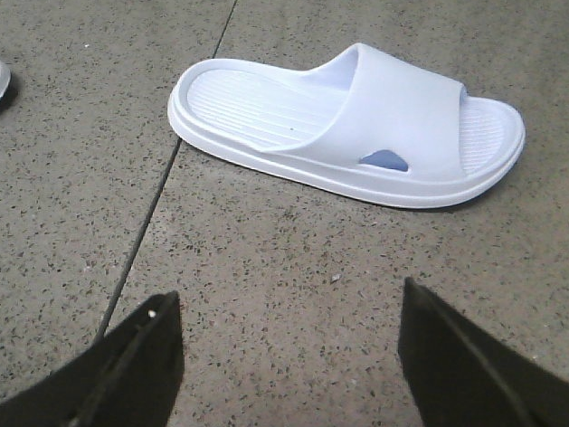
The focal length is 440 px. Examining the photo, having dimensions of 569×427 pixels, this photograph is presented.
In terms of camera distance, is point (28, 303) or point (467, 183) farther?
point (467, 183)

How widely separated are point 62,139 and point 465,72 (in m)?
0.330

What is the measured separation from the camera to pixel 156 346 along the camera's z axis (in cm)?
9.7

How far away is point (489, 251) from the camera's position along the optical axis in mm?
275

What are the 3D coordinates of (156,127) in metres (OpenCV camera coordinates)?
(-0.095, -0.064, 0.329)

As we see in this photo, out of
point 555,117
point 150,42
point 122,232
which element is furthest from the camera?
point 150,42

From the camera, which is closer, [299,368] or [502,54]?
[299,368]

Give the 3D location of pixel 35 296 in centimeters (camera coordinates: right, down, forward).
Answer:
(-13.5, 4.5, 24.3)

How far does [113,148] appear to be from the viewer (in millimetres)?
313

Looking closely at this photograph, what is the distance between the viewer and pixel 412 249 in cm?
27.3

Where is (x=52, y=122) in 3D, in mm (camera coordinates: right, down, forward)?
(-171, -67, 326)

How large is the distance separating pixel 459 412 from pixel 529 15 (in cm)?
49.2

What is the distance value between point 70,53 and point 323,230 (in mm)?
274

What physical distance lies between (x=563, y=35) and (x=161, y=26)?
1.264 feet

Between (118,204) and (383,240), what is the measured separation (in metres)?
0.168

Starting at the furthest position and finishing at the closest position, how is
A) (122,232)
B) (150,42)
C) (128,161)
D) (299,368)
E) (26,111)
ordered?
(150,42)
(26,111)
(128,161)
(122,232)
(299,368)

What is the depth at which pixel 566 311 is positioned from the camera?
0.826ft

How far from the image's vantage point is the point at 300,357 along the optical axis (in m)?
0.229

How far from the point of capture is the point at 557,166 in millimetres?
323

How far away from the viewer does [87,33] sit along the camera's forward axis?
400mm

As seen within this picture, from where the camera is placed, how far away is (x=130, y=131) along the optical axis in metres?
0.324

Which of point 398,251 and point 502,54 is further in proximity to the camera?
point 502,54

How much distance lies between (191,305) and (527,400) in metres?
0.198
